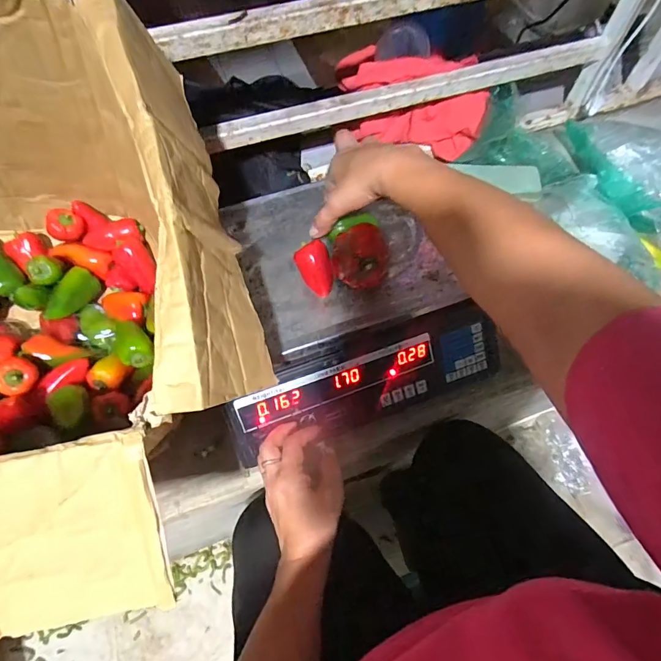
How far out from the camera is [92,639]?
2.526ft

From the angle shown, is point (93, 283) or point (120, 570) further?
point (93, 283)

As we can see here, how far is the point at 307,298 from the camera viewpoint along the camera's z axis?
0.468 metres

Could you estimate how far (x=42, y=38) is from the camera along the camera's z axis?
12.94 inches

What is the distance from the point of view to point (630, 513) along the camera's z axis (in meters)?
0.196

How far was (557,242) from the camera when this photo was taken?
25.3 cm

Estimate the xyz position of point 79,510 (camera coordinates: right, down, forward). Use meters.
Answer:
(-0.150, 0.107, 0.243)

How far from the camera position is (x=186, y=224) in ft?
0.908

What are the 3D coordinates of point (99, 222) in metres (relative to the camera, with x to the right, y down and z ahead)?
(-0.309, -0.144, 0.545)

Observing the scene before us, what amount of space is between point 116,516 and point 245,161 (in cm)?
52.1

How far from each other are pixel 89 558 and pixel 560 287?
1.080ft

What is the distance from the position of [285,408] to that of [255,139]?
0.363 meters

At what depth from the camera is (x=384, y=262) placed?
432 millimetres

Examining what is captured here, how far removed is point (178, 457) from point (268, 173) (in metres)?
0.430

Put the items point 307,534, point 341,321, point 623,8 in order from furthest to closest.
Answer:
point 623,8 → point 341,321 → point 307,534

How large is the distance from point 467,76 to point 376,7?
19.0 centimetres

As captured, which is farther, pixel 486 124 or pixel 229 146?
pixel 486 124

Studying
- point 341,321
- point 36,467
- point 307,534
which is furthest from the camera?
point 341,321

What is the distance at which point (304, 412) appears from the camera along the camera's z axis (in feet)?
1.531

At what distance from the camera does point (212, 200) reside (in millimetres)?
353

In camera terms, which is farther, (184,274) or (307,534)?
(307,534)

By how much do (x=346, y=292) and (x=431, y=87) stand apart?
34.8cm

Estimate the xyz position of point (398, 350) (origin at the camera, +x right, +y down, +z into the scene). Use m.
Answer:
(0.079, 0.023, 0.474)
